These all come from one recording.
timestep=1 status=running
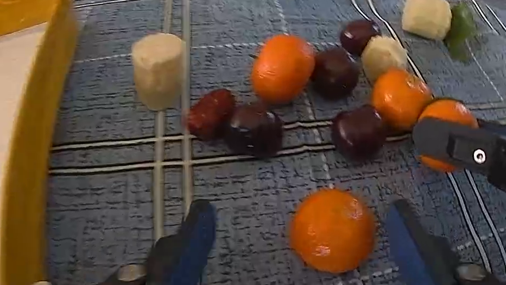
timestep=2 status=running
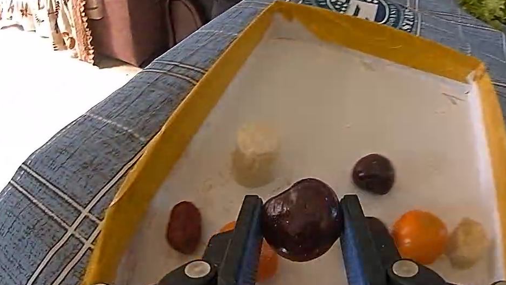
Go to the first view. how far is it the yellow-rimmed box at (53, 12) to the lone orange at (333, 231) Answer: 0.196 m
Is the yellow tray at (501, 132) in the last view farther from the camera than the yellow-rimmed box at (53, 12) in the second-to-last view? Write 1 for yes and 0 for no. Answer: 1
